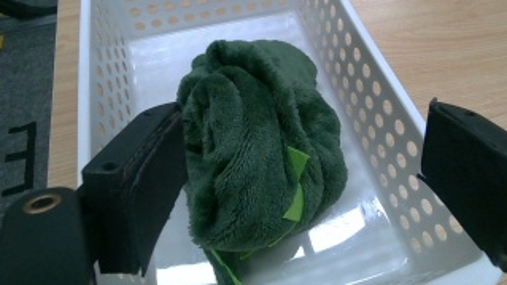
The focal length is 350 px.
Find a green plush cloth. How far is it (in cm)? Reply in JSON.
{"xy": [264, 158], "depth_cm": 15.2}
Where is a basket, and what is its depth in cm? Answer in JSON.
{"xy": [388, 242], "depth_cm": 21.7}
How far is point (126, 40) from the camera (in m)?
0.293
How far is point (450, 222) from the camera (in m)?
0.168
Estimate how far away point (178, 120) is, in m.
0.090
